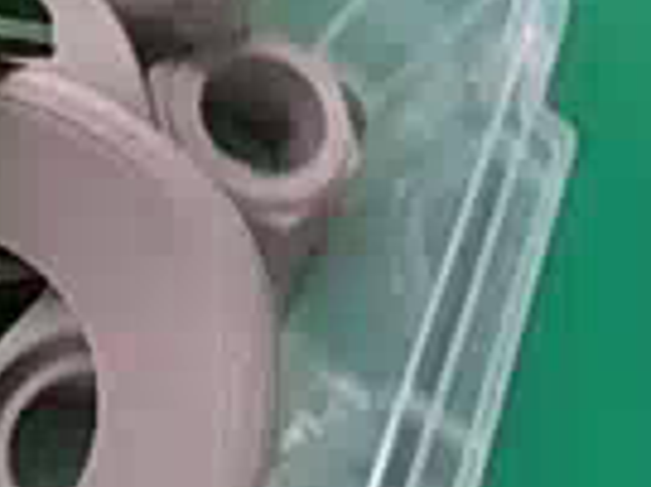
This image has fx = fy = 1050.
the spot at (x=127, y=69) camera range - 0.32 meters.
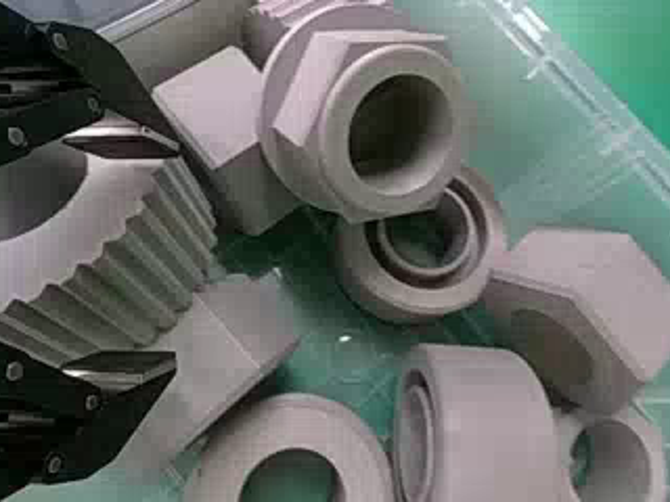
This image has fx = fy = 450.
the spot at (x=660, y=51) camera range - 0.40 meters.
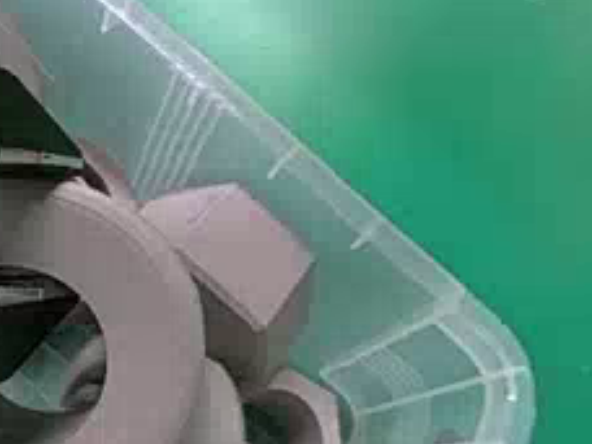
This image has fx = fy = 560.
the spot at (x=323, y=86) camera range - 0.49 meters.
